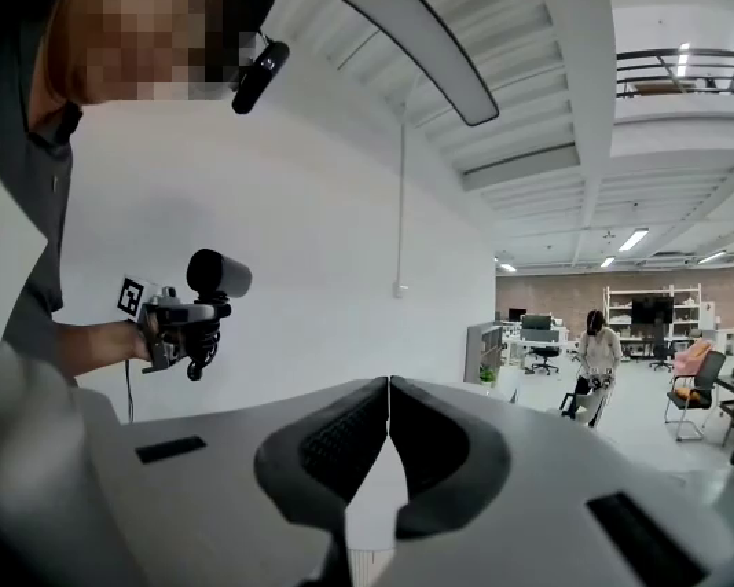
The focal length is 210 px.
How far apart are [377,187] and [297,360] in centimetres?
90.6

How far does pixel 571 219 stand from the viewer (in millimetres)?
1967

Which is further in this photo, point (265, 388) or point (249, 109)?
point (265, 388)

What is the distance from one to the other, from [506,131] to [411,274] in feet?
4.185

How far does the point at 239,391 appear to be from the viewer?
0.640 metres

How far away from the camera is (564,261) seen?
12.479 ft

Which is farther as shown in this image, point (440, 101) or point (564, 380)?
point (564, 380)

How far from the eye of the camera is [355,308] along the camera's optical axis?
3.118 feet

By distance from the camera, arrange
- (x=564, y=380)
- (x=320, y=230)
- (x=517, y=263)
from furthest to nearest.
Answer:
(x=517, y=263), (x=564, y=380), (x=320, y=230)

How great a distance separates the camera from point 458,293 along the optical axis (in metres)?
1.608

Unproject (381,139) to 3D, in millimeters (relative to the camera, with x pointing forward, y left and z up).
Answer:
(1015, -66, 888)

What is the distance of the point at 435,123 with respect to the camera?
3.683 ft

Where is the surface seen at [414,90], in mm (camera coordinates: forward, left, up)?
(878, -251, 1198)

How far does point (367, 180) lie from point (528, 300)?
5652 mm

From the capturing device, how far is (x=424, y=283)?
1287 millimetres

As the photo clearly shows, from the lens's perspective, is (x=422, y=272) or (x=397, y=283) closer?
(x=397, y=283)

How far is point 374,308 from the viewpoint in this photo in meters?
1.028

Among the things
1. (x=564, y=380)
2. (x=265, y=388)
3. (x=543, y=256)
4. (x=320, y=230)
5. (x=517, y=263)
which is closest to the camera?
(x=265, y=388)

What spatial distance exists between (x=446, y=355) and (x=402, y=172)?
1334 mm

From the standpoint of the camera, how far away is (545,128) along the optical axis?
87.8 cm

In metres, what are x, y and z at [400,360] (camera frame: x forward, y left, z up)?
(1.161, -0.188, -0.388)

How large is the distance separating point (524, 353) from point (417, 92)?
15.210 ft

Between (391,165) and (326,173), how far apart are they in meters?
0.459
